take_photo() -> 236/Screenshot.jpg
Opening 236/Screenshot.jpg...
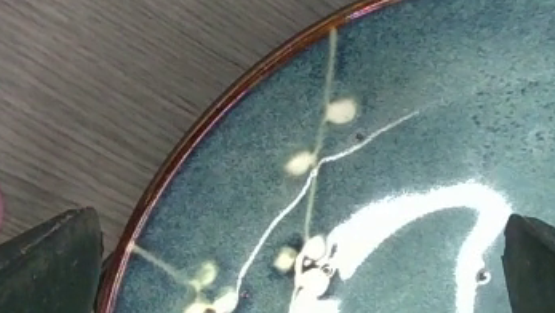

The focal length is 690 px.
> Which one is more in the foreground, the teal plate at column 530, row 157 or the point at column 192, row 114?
the teal plate at column 530, row 157
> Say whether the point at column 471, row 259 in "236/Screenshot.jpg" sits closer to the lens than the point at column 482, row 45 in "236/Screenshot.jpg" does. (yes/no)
no
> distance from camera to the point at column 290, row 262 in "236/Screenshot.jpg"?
0.185m
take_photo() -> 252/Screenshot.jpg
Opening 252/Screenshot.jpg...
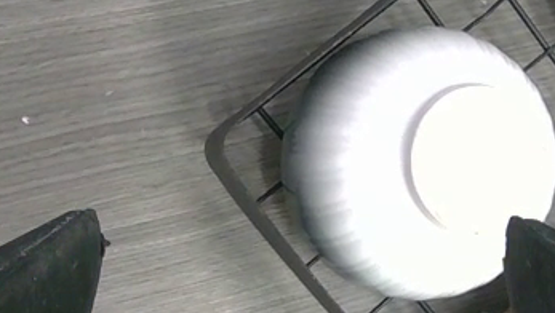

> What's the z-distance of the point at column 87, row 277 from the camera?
0.142m
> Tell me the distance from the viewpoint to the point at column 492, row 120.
0.246m
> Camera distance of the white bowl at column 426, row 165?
0.240m
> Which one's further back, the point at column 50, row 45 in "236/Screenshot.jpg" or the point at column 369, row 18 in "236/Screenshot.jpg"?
the point at column 50, row 45 in "236/Screenshot.jpg"
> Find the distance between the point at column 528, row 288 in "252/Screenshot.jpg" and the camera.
0.130m
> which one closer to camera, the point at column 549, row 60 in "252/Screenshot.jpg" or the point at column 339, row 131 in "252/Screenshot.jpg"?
the point at column 339, row 131 in "252/Screenshot.jpg"
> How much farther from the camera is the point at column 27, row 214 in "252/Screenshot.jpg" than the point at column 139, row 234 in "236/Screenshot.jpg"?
0.143m
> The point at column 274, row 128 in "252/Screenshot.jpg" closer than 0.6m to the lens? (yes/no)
yes
